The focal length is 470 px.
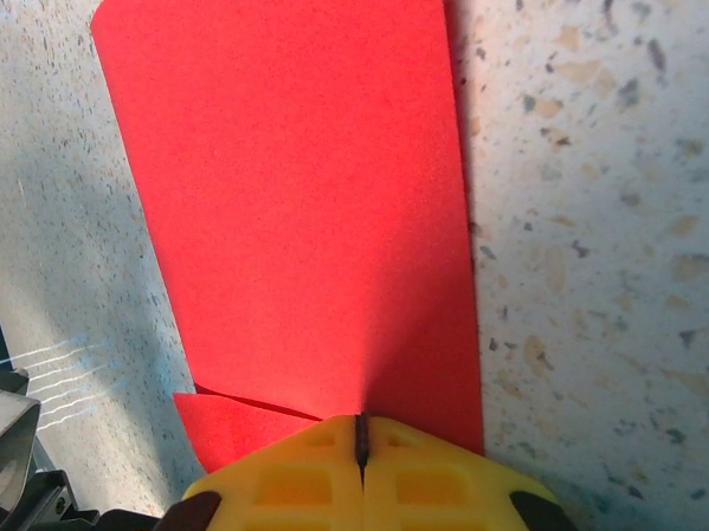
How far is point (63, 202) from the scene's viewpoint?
224 mm

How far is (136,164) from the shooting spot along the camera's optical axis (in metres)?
0.145

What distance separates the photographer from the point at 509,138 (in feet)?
0.197

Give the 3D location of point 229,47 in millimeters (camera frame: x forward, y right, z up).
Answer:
(97, -26, 46)

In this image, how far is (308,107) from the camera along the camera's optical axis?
0.085 m

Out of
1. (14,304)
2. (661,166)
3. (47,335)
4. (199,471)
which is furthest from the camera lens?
(14,304)

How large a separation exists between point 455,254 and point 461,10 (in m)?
0.033

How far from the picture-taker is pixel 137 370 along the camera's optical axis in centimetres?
20.0

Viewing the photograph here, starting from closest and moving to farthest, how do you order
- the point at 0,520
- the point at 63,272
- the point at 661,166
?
1. the point at 661,166
2. the point at 0,520
3. the point at 63,272

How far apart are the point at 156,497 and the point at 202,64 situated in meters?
0.212

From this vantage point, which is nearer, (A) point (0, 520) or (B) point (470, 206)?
(B) point (470, 206)

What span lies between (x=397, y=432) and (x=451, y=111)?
0.177 feet

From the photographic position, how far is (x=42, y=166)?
238mm

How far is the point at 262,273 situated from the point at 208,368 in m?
0.051

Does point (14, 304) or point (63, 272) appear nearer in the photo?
point (63, 272)

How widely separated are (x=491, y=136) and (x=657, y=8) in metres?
0.022

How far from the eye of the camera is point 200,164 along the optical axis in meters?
0.118

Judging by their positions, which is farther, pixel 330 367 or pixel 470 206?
pixel 330 367

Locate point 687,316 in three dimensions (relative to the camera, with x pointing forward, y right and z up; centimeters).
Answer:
(5.0, 3.7, -0.6)

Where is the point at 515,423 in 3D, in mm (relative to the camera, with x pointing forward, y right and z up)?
(69, 24, -24)

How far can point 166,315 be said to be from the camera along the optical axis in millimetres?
161

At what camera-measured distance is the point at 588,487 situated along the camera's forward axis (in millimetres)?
63

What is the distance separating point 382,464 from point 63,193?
0.715ft
